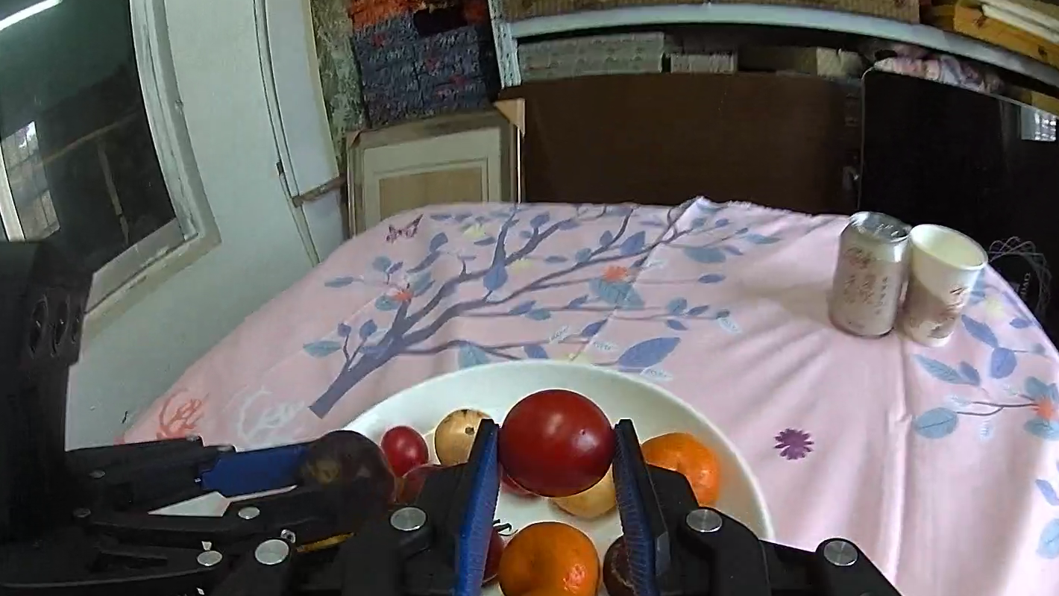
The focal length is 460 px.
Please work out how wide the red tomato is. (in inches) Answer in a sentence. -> Side to side, the width of the red tomato is about 1.2 in.
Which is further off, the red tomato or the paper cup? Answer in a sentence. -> Checking the red tomato against the paper cup, the farther from the camera turns out to be the paper cup.
